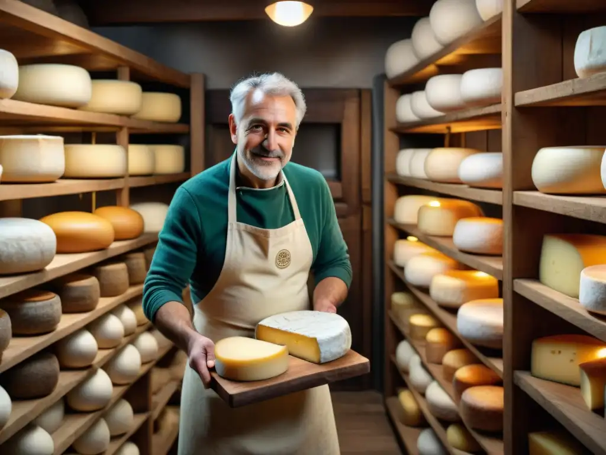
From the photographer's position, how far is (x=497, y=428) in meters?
2.30

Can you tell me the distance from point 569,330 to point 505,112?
65cm

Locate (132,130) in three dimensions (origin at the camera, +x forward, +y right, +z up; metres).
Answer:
(3.38, -0.83, 0.47)

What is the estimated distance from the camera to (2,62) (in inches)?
74.3

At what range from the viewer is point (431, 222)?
3.06 metres

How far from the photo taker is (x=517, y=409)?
6.47ft

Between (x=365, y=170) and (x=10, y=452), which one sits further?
(x=365, y=170)

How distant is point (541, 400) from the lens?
178 centimetres

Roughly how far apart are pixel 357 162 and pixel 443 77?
1.64m

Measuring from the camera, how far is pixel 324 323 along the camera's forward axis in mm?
1893

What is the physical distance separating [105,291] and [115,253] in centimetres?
16

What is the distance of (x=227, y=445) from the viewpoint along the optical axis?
200cm

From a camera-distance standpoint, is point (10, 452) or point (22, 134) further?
point (22, 134)

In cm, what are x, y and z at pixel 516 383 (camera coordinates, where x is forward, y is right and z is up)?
(195, 60, -44)

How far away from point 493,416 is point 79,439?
1523 mm

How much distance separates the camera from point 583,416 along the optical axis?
1.60 m

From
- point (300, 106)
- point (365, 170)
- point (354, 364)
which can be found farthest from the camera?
point (365, 170)

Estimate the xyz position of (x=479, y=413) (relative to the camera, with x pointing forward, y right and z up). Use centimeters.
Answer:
(231, 59, -62)

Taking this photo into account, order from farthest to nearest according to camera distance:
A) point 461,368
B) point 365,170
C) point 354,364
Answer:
point 365,170 → point 461,368 → point 354,364

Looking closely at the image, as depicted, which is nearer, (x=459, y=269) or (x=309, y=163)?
(x=459, y=269)

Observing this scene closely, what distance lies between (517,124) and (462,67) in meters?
1.33

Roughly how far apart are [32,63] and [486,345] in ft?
7.48

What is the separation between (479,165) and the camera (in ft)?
7.72
